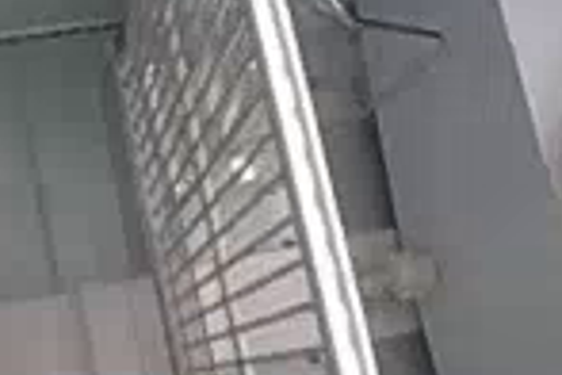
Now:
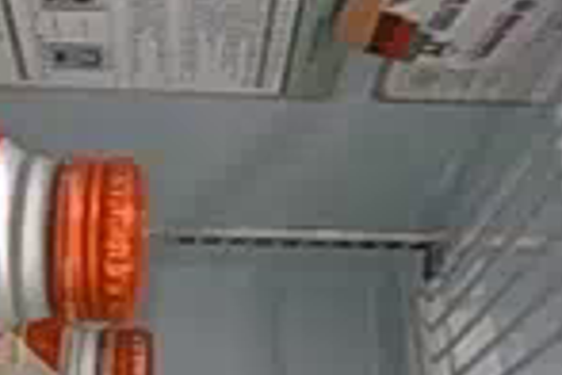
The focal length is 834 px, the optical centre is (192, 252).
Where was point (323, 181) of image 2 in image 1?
out of view
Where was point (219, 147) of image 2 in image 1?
out of view
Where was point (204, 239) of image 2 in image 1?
out of view
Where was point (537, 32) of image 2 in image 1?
out of view
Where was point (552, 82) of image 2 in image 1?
out of view
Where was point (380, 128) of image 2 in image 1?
out of view
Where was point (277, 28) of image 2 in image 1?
out of view
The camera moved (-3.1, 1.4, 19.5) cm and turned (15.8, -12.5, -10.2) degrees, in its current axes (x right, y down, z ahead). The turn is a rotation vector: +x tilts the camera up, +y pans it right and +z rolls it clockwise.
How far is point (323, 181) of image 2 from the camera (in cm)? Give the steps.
In image 1: out of view, so can't triangulate
Depth by eye ≈ 39.8 cm
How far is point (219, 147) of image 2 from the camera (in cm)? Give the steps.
In image 1: out of view, so can't triangulate
Depth by eye ≈ 37.2 cm
